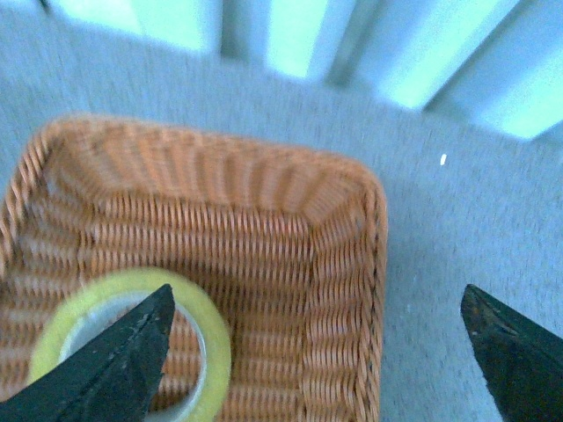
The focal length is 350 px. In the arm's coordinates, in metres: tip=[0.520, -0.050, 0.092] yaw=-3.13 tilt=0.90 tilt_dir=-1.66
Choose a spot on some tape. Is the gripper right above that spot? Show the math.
Tape: pixel (218, 338)
Going straight down, the gripper lands at: (260, 329)
Gap right in the picture: about -0.029 m
Gap up in the picture: about -0.009 m
Picture right, in the arm's axes = (cos(yaw), sin(yaw)) = (cos(-3.13), sin(-3.13)) = (-1.000, -0.012)
Picture up, in the arm's axes = (-sin(yaw), cos(yaw)) = (0.012, -1.000)
Move = gap right * picture right + gap up * picture up = -0.029 * (-1.000, -0.012) + (-0.009) * (0.012, -1.000) = (0.029, 0.009) m
Target = tip + move = (0.520, -0.050) + (0.029, 0.009) = (0.549, -0.041) m
Length of the move = sqrt(0.029^2 + 0.009^2) = 0.030 m
Lined up (within 0.02 m)? 0.030 >= 0.02, so no
